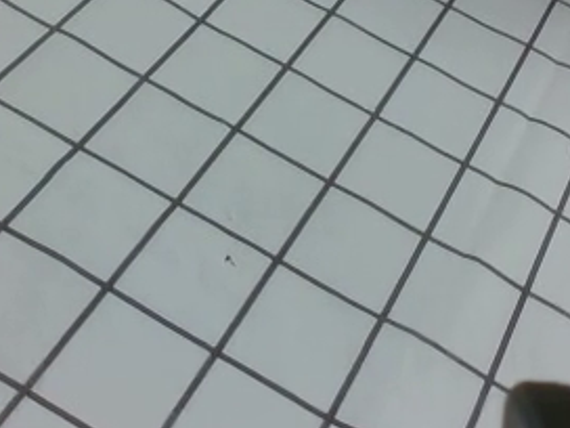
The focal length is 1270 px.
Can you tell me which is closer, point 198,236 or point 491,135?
point 198,236

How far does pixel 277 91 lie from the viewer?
19.20 inches

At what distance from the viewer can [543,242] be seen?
471 mm

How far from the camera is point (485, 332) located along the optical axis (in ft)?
1.411

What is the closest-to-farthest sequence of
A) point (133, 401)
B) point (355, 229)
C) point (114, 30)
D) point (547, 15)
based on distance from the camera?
point (133, 401)
point (355, 229)
point (114, 30)
point (547, 15)

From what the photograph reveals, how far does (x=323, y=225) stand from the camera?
1.453 ft

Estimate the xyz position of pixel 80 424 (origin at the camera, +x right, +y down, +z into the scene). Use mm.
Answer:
(-57, 59, 358)

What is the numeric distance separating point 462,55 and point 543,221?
3.79 inches

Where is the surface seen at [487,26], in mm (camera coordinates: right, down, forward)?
(89, -83, 565)

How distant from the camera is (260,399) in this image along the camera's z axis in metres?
0.383

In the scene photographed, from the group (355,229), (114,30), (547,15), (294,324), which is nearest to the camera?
(294,324)

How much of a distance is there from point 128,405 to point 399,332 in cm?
9.8

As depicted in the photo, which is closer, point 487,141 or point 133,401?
point 133,401

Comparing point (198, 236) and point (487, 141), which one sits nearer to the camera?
point (198, 236)

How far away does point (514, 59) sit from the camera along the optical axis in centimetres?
55.2

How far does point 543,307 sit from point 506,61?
0.140 meters

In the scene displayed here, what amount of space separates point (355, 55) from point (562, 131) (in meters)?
0.090

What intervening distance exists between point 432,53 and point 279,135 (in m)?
0.100

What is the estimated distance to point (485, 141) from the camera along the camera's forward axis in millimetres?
504

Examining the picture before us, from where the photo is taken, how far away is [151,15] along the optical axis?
500 mm

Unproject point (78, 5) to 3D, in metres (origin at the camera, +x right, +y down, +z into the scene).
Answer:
(-0.081, -0.082, 0.492)

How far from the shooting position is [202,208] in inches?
17.03

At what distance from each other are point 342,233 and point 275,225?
0.024 m
